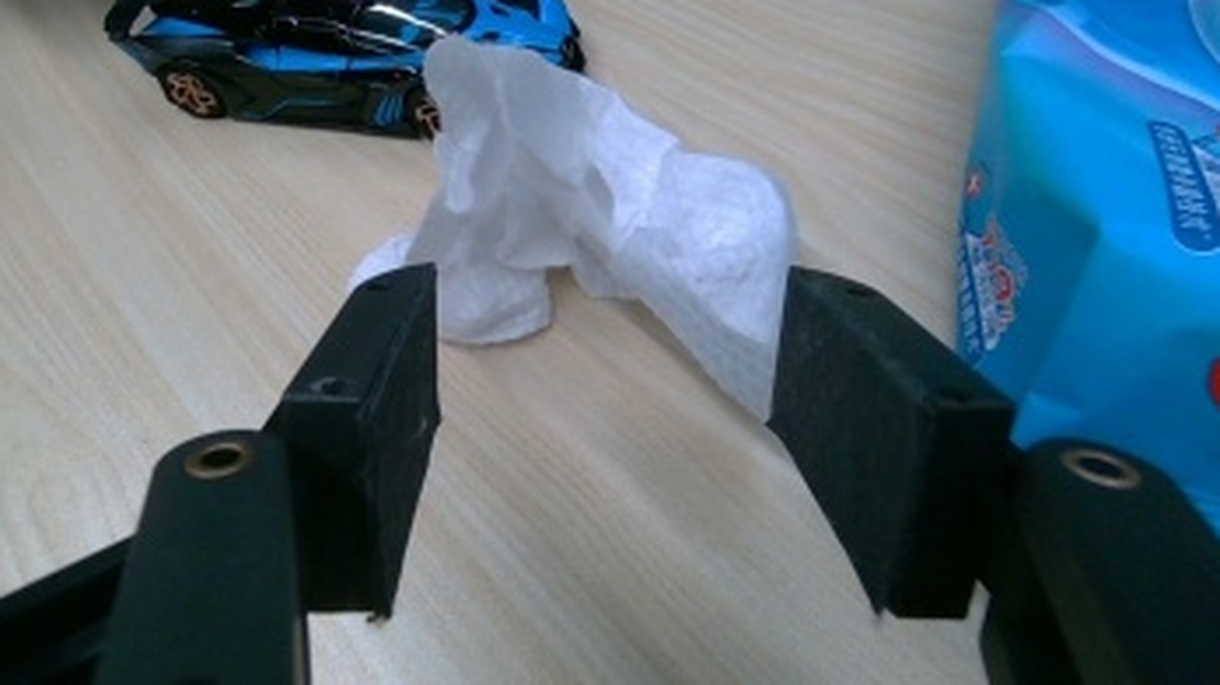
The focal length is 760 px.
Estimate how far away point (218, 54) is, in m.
0.235
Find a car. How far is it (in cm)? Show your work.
Location: (281, 33)
Endpoints: (110, 10), (580, 53)
Size in the image = sqrt((580 - 110)^2 + (53 - 10)^2) = 472 px
Physical size: about 15.3 cm
Distance from the camera = focal length * physical size / size in the image = 760 * 15.3 / 472 = 24.6 cm
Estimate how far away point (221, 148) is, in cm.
24.5
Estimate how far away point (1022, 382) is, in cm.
13.5
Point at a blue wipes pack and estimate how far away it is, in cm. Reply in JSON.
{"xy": [1120, 190], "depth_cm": 12.3}
